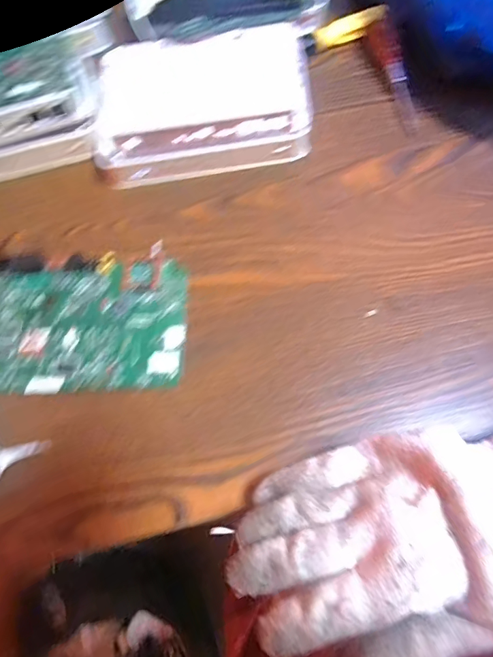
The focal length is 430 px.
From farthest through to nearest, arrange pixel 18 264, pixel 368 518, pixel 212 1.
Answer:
1. pixel 212 1
2. pixel 18 264
3. pixel 368 518

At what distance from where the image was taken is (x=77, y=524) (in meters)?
0.275

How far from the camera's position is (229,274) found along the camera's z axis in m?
0.335

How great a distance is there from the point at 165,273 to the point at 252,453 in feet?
0.500

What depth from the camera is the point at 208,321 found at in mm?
324

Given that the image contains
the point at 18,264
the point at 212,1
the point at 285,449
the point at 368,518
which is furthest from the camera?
the point at 212,1

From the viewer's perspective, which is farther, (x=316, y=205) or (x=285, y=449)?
(x=316, y=205)

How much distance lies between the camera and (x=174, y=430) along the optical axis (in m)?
0.295

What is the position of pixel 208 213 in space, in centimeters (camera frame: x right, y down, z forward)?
(-3.2, -9.9, 36.5)

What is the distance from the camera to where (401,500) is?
0.669ft

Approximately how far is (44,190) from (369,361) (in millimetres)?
312

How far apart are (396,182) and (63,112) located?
0.973 ft

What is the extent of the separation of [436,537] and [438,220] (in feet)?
0.841

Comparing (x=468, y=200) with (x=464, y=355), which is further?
(x=468, y=200)

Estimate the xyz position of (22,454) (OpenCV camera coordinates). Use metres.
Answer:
(-0.151, 0.085, 0.289)

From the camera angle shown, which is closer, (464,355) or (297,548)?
(297,548)

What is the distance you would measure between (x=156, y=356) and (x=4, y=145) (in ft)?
0.784

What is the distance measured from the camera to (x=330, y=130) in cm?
40.7

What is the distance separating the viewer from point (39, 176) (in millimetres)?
384

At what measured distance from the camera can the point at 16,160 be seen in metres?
0.378

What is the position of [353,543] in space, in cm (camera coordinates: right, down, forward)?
(5.2, 10.3, 20.6)

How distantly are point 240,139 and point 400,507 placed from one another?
299mm

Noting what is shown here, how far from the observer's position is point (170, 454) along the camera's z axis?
290 millimetres
